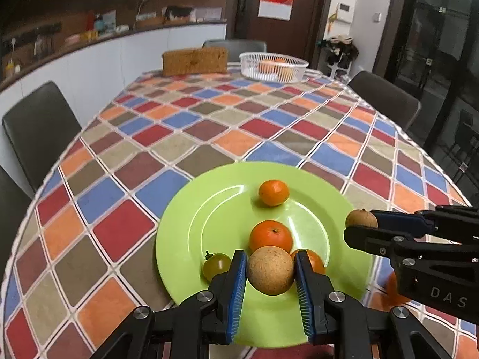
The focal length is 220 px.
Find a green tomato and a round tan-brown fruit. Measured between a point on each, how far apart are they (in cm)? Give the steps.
Green tomato: pixel (217, 263), depth ~ 16.9 cm
Round tan-brown fruit: pixel (271, 268), depth ~ 10.6 cm
Gap in the image plane ~ 4.8 cm
Depth gap = 16.9 - 10.6 = 6.3 cm
Distance = sqrt(gap in the image plane**2 + depth gap**2) = sqrt(4.8**2 + 6.3**2) = 7.9 cm
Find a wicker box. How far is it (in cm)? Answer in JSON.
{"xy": [206, 60], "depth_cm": 64.9}
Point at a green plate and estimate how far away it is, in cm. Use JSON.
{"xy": [213, 214], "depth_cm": 23.1}
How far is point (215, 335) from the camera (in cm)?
6.6
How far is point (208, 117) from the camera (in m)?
0.41
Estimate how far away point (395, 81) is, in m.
1.41
